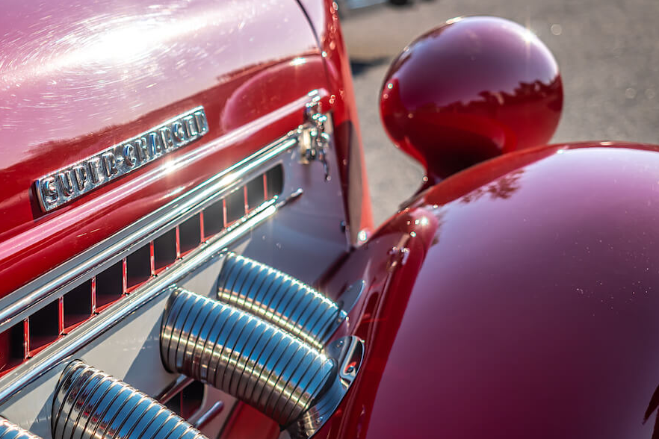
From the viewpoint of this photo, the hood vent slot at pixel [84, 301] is 3.9 feet away.
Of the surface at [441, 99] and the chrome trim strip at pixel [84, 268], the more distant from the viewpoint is the surface at [441, 99].
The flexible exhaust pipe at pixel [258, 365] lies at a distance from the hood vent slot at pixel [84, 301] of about 0.7 feet.
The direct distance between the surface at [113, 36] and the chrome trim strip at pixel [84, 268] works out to 0.8 feet.
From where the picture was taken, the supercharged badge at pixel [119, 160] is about 4.0 feet away.
